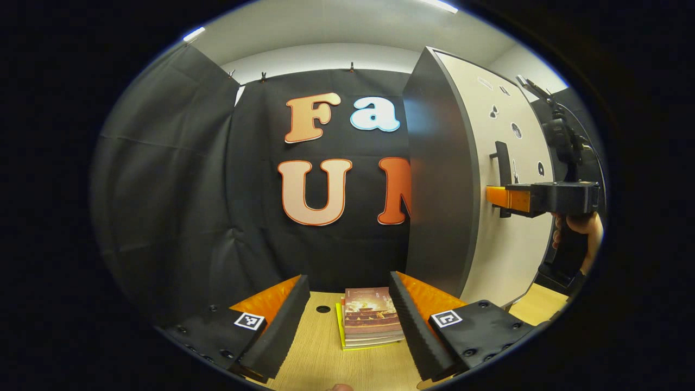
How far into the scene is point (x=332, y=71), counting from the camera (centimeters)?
75.6 cm.
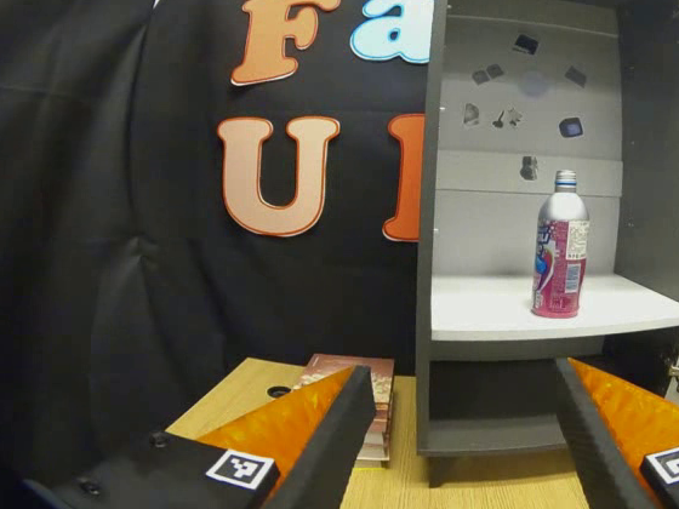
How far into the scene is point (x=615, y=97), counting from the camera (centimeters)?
53.8 cm.
